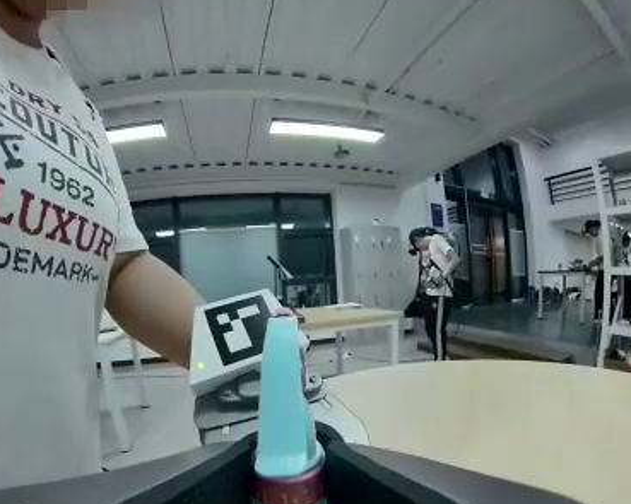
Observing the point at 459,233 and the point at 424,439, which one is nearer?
the point at 424,439

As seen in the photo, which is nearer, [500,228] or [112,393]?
[112,393]

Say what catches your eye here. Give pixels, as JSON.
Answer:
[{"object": "dark red collar", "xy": [291, 492]}]

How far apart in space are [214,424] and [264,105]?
3031mm

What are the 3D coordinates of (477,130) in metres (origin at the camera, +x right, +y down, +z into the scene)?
(2.002, -1.577, 2.981)

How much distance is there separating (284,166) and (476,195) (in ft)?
13.608

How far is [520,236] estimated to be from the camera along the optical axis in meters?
5.569

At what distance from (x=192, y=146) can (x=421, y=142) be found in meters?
3.047

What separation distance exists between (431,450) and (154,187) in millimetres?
4508

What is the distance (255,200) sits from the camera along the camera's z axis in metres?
4.361

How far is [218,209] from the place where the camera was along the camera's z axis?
4.150m

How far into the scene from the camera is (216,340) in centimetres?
15.9

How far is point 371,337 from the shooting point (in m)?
3.726

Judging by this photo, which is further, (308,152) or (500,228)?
(500,228)

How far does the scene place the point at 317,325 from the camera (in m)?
1.442

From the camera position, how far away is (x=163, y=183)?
12.090ft

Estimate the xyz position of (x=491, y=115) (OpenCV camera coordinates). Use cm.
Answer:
(207.4, -170.4, 276.7)

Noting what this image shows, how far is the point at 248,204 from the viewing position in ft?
14.173
